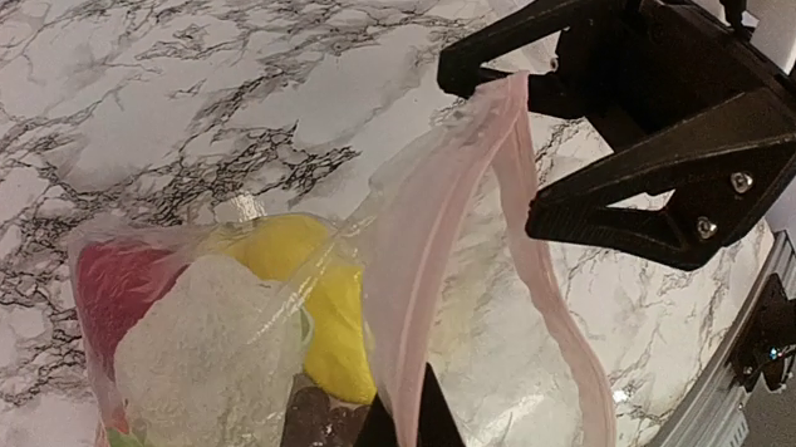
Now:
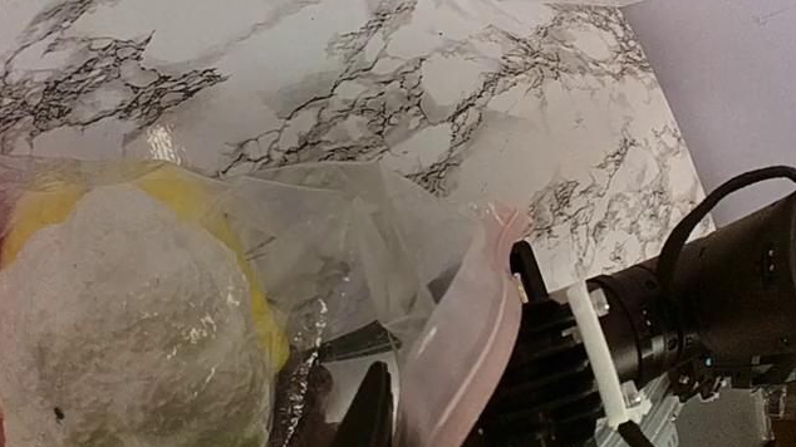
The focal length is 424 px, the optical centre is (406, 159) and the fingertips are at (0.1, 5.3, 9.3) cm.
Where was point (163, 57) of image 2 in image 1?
[309, 140]
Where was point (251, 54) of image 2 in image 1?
[375, 133]
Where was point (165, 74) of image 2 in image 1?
[312, 153]
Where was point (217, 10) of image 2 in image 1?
[343, 100]
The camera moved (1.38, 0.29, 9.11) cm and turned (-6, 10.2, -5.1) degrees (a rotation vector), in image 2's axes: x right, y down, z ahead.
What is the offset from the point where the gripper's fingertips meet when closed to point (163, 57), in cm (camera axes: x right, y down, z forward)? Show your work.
Match in image 1: (309, 140)
Lens distortion: too large to triangulate
Depth by eye ≈ 22.3 cm
Right of the camera ≈ -14.6 cm
Down from the camera ≈ -6.2 cm
Offset = (right, down, depth) - fingertips = (-14.6, -6.2, 22.3) - (0.1, 5.3, 9.3) = (-14.7, -11.5, 13.0) cm
Is that point where the fingertips would close? no
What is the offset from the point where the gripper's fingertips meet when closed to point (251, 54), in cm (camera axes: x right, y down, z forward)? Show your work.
Match in image 1: (375, 133)
Lens distortion: too large to triangulate
Depth by eye ≈ 25.3 cm
Right of the camera ≈ -9.8 cm
Down from the camera ≈ -6.7 cm
Offset = (right, down, depth) - fingertips = (-9.8, -6.7, 25.3) - (0.1, 5.3, 9.3) = (-9.9, -12.0, 16.0) cm
Is that point where the fingertips would close? no
